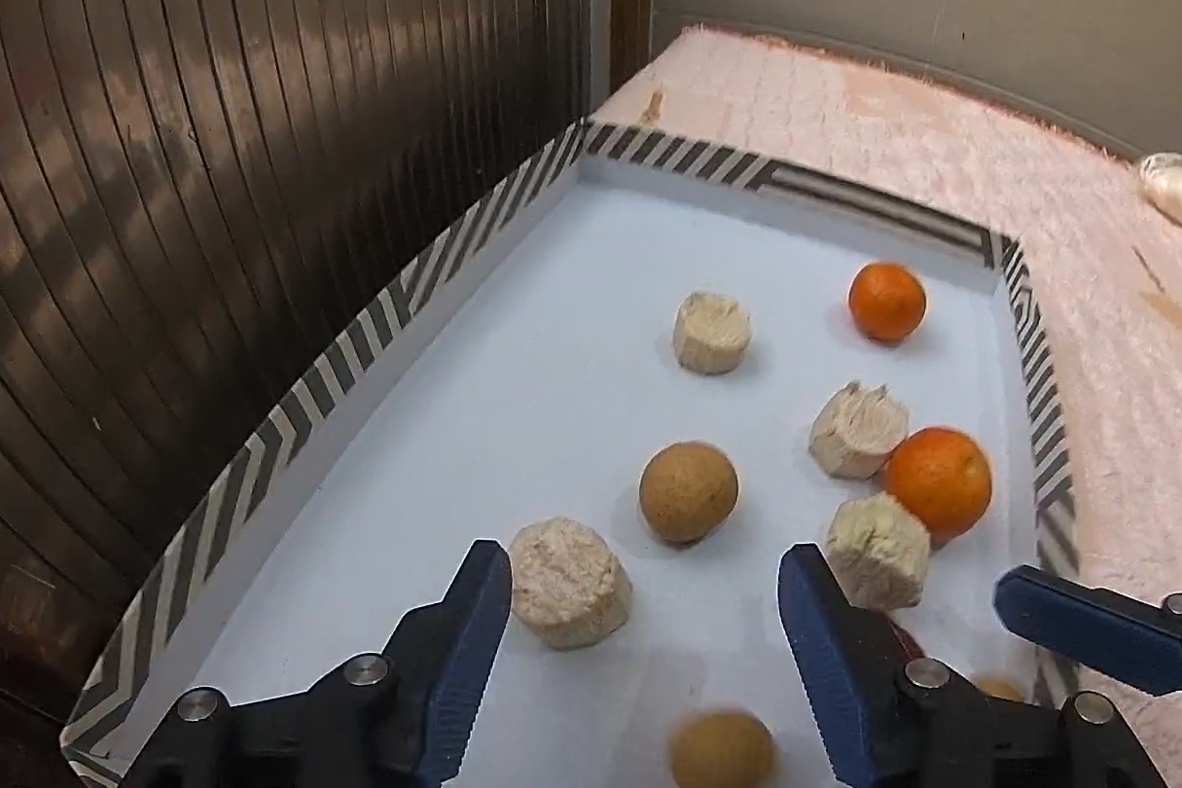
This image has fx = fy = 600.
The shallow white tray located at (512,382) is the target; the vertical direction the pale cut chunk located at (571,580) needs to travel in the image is up.
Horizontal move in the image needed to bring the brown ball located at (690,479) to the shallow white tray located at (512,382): left.
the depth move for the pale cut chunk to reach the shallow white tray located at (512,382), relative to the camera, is farther
